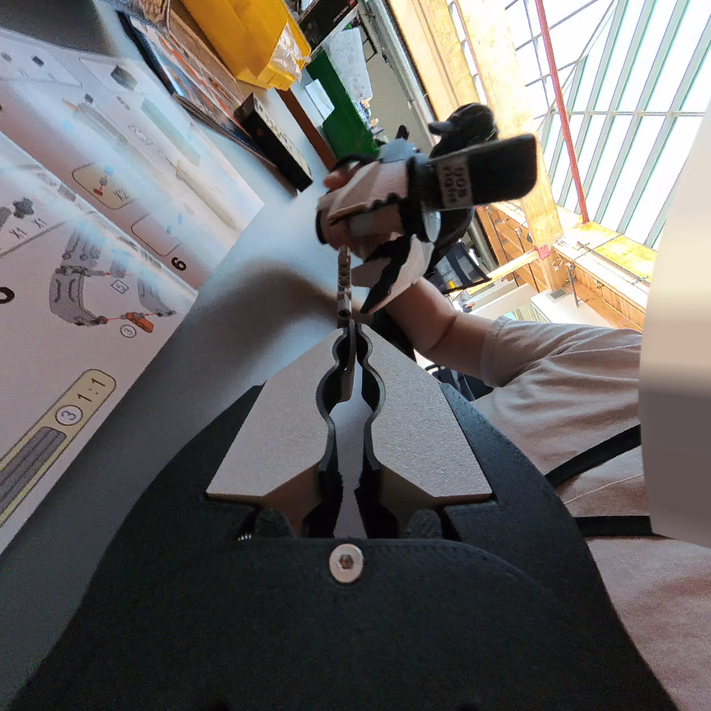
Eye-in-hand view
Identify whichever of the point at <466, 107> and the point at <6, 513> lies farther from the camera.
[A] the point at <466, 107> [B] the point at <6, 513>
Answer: A
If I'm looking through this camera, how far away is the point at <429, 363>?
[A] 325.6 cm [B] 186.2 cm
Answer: B
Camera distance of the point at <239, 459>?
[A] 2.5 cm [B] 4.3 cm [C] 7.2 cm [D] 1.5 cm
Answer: C
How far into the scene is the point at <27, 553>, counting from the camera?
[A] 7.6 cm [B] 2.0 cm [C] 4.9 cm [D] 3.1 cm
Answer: A
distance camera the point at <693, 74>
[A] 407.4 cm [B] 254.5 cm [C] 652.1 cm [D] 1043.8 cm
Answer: A
